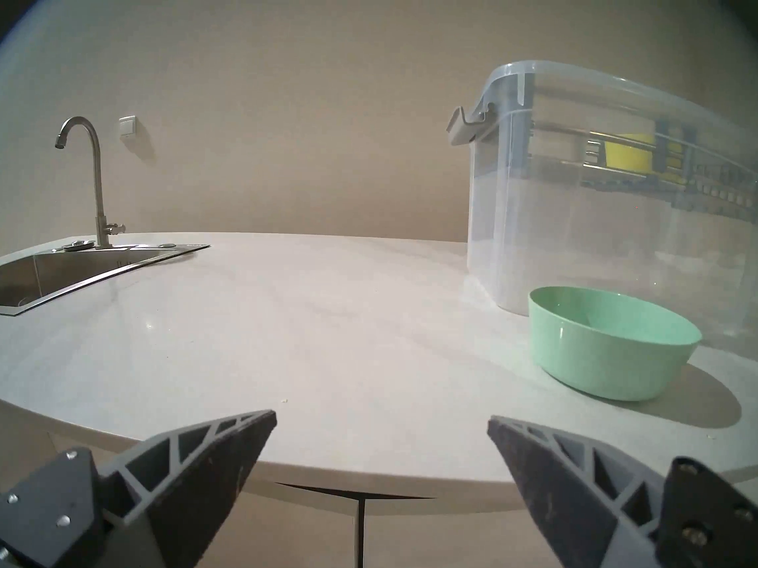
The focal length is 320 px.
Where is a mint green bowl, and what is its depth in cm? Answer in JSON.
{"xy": [612, 345], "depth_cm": 16.4}
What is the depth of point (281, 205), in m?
1.131
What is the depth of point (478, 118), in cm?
31.3
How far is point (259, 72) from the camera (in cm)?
96.0
